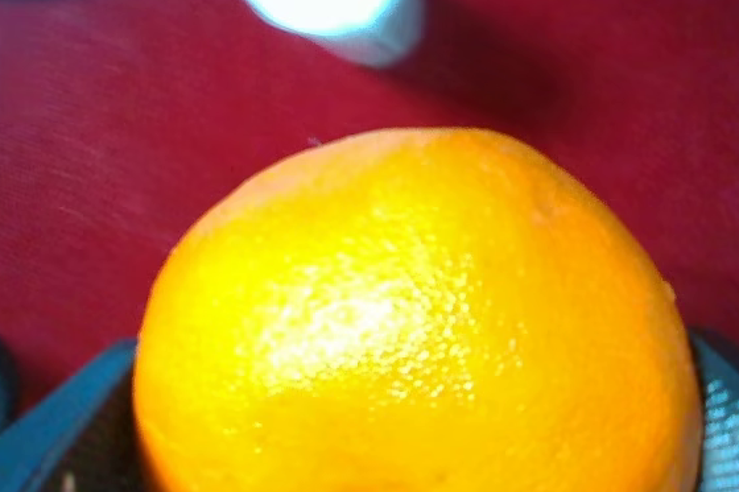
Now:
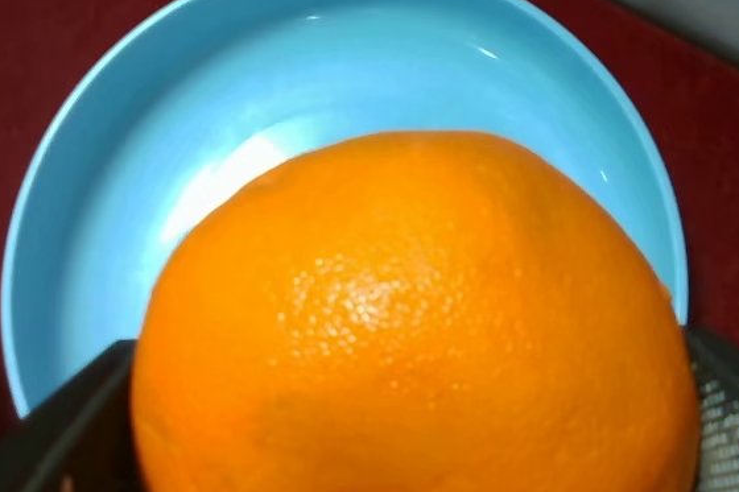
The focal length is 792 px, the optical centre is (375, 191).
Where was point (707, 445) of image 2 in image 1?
moved
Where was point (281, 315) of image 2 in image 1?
moved
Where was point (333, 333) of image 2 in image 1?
moved
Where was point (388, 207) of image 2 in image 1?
moved
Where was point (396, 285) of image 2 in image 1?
moved
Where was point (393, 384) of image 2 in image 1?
moved
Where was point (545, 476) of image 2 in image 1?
moved
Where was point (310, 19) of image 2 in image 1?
out of view
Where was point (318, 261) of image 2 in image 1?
moved
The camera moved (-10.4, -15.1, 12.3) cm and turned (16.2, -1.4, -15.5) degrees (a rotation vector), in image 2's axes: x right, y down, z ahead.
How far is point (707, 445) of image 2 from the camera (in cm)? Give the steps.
Match in image 1: it moved, so can't triangulate
Depth ≈ 10.2 cm
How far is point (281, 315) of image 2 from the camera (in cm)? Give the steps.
Match in image 1: it moved, so can't triangulate
Depth ≈ 8.3 cm
